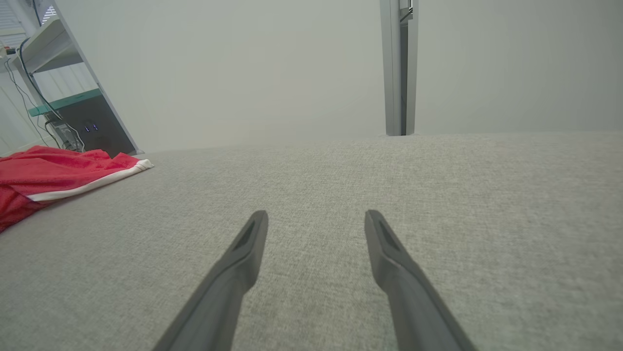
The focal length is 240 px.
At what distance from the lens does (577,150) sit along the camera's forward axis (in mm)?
163

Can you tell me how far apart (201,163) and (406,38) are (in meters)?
0.451

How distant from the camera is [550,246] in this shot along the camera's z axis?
0.101 m

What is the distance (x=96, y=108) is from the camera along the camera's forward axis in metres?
1.533

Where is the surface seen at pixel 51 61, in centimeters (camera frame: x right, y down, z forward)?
(-133.8, -68.9, 115.2)

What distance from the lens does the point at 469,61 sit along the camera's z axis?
0.439m

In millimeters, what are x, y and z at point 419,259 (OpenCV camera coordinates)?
(49, 29, 109)

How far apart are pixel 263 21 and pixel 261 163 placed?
0.461 meters

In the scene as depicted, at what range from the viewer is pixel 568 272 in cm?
9.0

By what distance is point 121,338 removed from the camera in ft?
0.349

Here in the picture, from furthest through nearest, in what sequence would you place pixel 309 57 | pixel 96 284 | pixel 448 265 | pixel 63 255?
pixel 309 57
pixel 63 255
pixel 96 284
pixel 448 265

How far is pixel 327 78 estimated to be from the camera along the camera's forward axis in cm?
55.3

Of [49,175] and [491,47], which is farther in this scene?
[491,47]

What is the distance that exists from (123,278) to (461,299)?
6.90 inches

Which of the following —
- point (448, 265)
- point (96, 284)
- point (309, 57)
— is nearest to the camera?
point (448, 265)

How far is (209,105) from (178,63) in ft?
0.437

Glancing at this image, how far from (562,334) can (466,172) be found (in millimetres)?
111

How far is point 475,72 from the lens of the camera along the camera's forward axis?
0.445 m

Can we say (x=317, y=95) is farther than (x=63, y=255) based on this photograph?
Yes

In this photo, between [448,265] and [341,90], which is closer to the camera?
[448,265]

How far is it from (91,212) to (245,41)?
0.519m

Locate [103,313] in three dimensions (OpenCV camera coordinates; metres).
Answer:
(-0.107, 0.061, 0.120)

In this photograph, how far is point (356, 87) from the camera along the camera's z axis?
0.544 m
